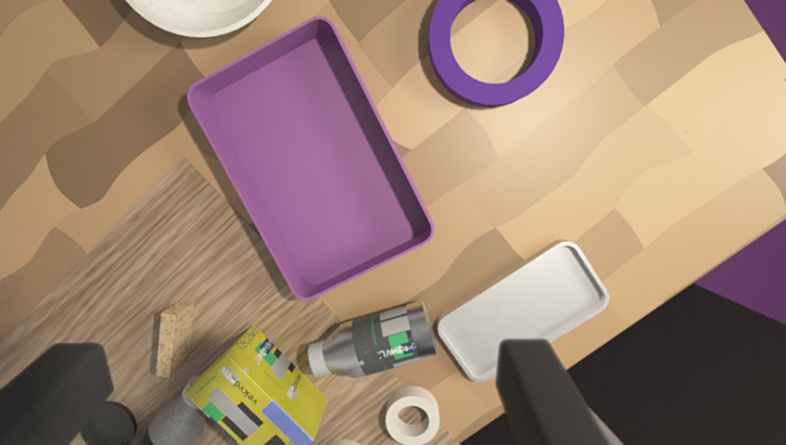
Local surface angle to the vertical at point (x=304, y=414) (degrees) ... 0
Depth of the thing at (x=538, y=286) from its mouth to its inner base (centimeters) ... 1.0
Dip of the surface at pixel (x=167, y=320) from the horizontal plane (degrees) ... 1
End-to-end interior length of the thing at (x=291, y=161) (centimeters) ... 19.9
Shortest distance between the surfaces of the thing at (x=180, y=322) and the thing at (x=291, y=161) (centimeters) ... 10.7
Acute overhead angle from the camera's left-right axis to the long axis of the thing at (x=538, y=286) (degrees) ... 35
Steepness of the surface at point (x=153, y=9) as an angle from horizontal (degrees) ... 61
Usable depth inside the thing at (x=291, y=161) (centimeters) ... 3.9
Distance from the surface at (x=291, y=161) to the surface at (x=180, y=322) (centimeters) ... 18.0
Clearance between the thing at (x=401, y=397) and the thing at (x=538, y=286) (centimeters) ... 4.2
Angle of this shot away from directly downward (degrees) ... 9
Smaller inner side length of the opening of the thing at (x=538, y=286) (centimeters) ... 6.9
